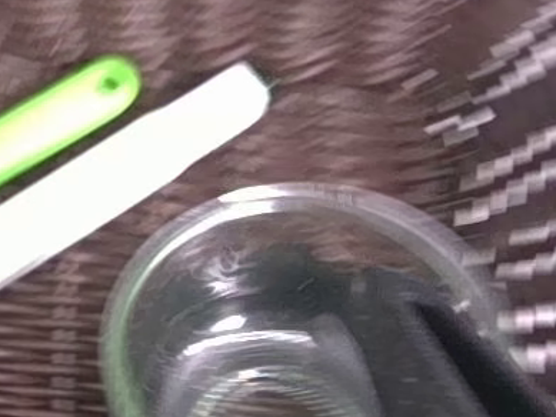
Question: Between the spot at pixel (x=516, y=314) and the spot at pixel (x=355, y=146), how far is it, in mm? No need to be exact. Format: JSON
Answer: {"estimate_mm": 61}

Question: From the camera, how far is the spot at pixel (x=75, y=396), in mm? No need to be exact. Format: JSON
Answer: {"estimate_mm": 226}

Question: How far into the scene is the spot at pixel (x=16, y=46), counting from the camera, in mm? No need to be exact. Format: JSON
Answer: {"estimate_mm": 238}

Question: how far the spot at pixel (x=45, y=83) from the spot at pixel (x=166, y=42)
Report lengths in mm. No need to be exact. Format: JSON
Answer: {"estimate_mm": 34}

Question: What depth does the camera see the spot at pixel (x=45, y=83) at, in mm? No need to be exact. Format: JSON
Answer: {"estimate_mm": 244}

Question: What's the depth of the spot at pixel (x=166, y=42) in this frame, in mm? No need to be exact. Format: JSON
Answer: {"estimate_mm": 243}

Question: Camera distance of the spot at pixel (x=82, y=267), in mm? No need to be exact. Format: JSON
Answer: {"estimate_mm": 235}

